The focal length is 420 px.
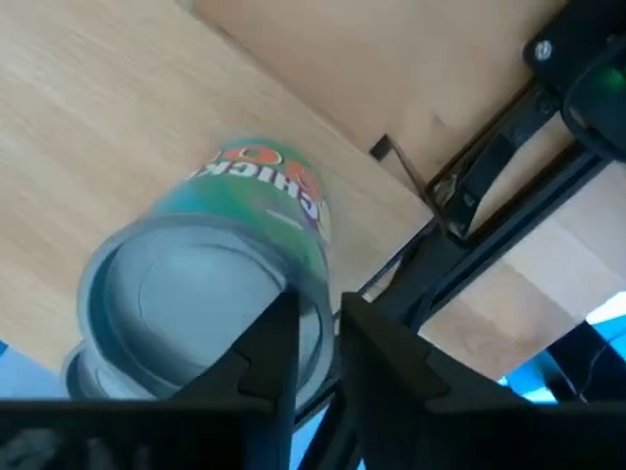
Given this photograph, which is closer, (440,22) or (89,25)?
(89,25)

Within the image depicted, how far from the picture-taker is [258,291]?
11.1 centimetres

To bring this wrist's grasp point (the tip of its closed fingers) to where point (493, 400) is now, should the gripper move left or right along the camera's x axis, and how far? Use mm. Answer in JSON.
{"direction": "right", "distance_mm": 22}

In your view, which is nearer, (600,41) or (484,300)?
(600,41)

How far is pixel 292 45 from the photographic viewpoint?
0.288m

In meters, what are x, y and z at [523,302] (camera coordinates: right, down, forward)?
(0.171, 0.055, 0.359)

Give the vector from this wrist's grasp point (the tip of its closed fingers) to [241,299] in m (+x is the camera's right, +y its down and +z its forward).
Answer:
(-0.022, -0.001, 0.004)

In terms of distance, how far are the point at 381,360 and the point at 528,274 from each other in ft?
1.029

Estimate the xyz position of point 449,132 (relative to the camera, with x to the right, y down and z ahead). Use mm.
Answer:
(96, -73, 308)

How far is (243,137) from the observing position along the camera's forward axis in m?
0.167

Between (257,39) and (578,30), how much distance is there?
19.6 centimetres

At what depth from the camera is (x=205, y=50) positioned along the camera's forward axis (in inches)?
6.07

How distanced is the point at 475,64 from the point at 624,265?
0.198 metres

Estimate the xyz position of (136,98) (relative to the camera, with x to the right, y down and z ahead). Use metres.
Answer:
(-0.070, -0.054, 0.162)

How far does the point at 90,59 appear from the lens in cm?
15.6

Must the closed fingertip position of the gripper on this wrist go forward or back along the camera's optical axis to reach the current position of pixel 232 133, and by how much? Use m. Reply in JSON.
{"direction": "forward", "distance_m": 0.057}

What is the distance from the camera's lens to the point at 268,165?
0.463ft

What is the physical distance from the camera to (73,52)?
0.155 meters

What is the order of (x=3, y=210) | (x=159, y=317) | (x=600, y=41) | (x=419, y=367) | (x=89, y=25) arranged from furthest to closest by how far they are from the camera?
(x=600, y=41) > (x=3, y=210) > (x=89, y=25) > (x=159, y=317) > (x=419, y=367)

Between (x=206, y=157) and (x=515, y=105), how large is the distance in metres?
0.218

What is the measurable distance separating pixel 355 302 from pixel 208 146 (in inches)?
4.06

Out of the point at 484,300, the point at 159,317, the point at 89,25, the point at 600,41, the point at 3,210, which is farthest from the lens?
the point at 484,300

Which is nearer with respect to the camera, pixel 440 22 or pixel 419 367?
pixel 419 367

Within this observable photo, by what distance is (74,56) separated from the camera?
6.14 inches

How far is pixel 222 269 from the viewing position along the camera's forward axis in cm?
11.0

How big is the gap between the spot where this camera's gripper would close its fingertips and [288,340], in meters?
0.036

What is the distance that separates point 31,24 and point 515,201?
303mm
